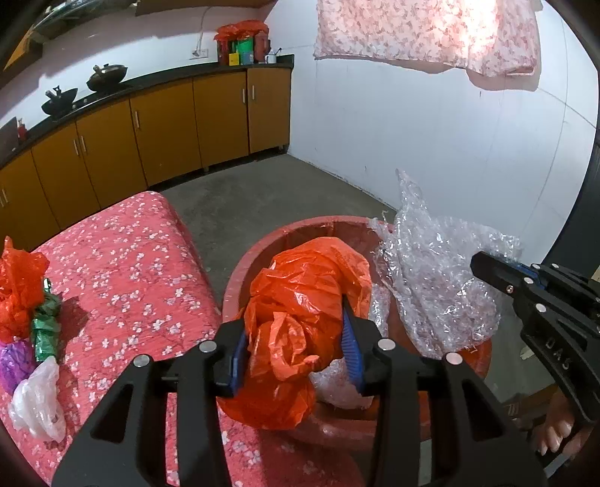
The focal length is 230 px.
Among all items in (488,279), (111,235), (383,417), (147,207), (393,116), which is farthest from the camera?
(393,116)

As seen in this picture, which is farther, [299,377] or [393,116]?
[393,116]

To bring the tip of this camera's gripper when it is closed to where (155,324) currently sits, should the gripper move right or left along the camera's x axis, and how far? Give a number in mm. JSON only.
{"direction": "left", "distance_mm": 131}

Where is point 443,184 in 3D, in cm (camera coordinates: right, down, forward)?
(69.8, -28.7, 94.1)

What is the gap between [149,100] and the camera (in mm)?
957

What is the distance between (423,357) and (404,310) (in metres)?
0.08

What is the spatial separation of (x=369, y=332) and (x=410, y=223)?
117 millimetres

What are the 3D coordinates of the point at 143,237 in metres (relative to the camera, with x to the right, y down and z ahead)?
(-0.211, -0.008, 0.261)

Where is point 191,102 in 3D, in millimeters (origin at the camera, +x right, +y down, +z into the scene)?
(-679, -884, 1140)

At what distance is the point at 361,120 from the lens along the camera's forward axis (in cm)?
116.7

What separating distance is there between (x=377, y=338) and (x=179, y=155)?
1601mm

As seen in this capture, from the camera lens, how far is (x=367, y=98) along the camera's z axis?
106.0 cm

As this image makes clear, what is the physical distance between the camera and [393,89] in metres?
0.91

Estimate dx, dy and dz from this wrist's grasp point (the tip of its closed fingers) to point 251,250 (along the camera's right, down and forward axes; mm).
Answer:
(-52, -28, 116)

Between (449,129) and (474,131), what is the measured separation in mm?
132

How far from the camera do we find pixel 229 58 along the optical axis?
1.34 m

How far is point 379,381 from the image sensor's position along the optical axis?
0.06 metres

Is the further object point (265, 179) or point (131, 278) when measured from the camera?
point (265, 179)

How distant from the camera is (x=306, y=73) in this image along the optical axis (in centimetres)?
129.9

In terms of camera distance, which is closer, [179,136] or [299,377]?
[299,377]

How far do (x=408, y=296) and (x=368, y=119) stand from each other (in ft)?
4.15

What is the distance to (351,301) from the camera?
0.11 meters

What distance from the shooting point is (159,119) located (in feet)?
3.52

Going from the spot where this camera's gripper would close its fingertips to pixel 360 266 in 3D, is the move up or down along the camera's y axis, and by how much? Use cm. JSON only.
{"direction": "up", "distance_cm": 2.2}

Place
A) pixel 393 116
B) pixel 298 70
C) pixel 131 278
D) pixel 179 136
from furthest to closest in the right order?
pixel 298 70
pixel 179 136
pixel 393 116
pixel 131 278

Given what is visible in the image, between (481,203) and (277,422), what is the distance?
1.14 m

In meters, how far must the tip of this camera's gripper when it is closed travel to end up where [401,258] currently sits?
0.09
